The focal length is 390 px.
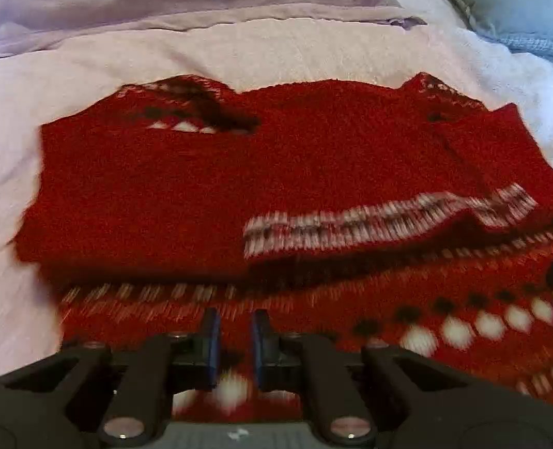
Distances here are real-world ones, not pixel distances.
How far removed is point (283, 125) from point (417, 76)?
0.532ft

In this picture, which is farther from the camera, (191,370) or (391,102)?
(391,102)

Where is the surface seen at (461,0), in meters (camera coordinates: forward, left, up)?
(0.506, -0.315, 0.363)

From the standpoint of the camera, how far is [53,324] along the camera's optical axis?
0.545ft

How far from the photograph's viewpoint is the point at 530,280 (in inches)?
7.77

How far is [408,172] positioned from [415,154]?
0.085ft

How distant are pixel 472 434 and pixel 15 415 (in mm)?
82

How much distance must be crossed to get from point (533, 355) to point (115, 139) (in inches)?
11.70

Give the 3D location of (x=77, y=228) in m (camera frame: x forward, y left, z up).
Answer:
(0.200, 0.113, -0.002)

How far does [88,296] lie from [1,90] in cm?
27.5

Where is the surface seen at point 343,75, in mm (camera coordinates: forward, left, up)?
(346, -66, 141)

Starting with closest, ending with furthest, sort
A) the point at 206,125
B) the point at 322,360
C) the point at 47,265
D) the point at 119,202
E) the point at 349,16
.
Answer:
the point at 322,360, the point at 47,265, the point at 119,202, the point at 206,125, the point at 349,16

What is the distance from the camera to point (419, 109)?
0.309m

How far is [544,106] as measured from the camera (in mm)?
374

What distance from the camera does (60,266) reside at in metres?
0.180

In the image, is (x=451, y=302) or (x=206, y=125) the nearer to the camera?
(x=451, y=302)

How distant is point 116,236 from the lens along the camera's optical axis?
0.200 meters

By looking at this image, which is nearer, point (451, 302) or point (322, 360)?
point (322, 360)

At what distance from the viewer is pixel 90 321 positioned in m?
0.166

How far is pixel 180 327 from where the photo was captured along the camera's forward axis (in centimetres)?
17.2

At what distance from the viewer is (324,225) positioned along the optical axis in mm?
213

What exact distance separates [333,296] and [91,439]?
14.7 cm

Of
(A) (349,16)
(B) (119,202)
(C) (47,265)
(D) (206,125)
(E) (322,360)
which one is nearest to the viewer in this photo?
(E) (322,360)
